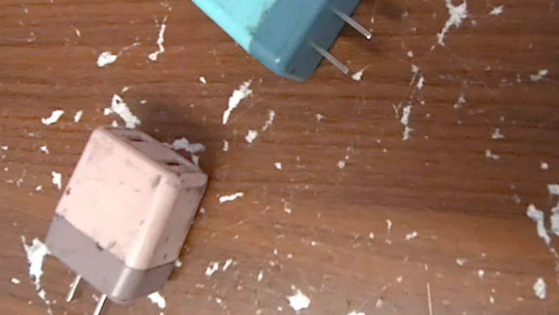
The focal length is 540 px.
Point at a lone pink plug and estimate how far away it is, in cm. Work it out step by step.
Pixel: (128, 217)
Edge pixels: (66, 187), (184, 244)
Span in the image = sqrt((184 - 66)**2 + (244 - 187)**2) = 131 px
Physical span ~ 4.6 cm
Depth = focal length * physical span / span in the image = 540 * 4.6 / 131 = 19.0 cm
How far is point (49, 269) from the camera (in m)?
0.23
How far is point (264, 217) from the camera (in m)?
0.20
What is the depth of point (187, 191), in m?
0.19
